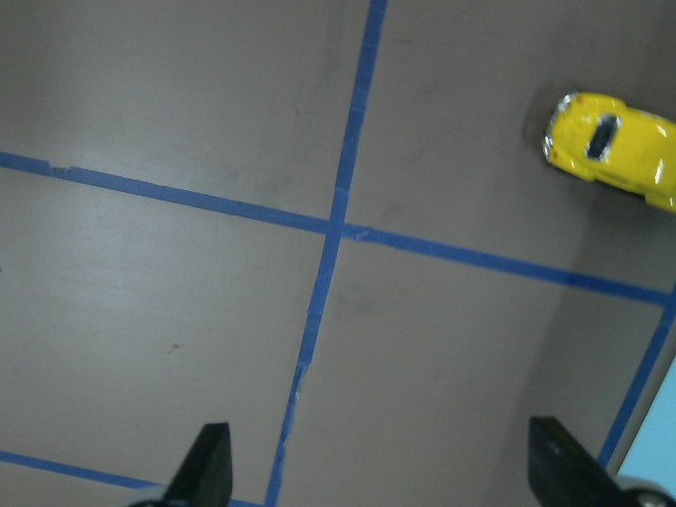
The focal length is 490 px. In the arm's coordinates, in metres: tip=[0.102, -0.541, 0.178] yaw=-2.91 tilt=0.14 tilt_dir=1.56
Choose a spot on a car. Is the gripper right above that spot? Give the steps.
Car: pixel (606, 142)
Where the gripper would land: (367, 278)
Error right in the image ≈ 0.136 m
Error up in the image ≈ 0.089 m
Image right, in the arm's axes = (cos(yaw), sin(yaw)) = (cos(-2.91), sin(-2.91)) = (-0.973, -0.230)
Image up, in the arm's axes = (-sin(yaw), cos(yaw)) = (0.230, -0.973)
Move = error right * image right + error up * image up = 0.136 * (-0.973, -0.230) + 0.089 * (0.230, -0.973) = (-0.112, -0.118) m
Goal = tip + move = (0.102, -0.541) + (-0.112, -0.118) = (-0.010, -0.659) m
Distance to move = sqrt((-0.112)^2 + (-0.118)^2) = 0.163 m
Lined up (within 0.02 m)? 0.163 >= 0.02, so no
